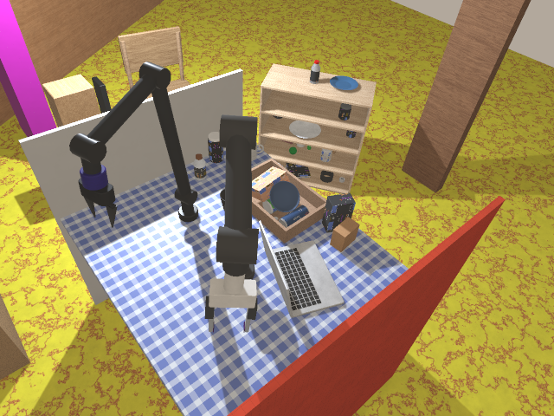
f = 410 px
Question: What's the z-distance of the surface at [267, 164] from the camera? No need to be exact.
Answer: 1.9 m

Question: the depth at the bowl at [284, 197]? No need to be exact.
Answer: 1.8 m

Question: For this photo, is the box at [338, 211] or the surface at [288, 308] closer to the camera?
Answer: the surface at [288, 308]

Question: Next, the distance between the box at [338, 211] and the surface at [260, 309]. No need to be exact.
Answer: 0.5 m

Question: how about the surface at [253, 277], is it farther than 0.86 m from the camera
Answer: yes

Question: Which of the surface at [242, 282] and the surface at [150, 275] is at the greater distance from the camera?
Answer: the surface at [150, 275]

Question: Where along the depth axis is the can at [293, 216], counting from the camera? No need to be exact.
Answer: 1.7 m

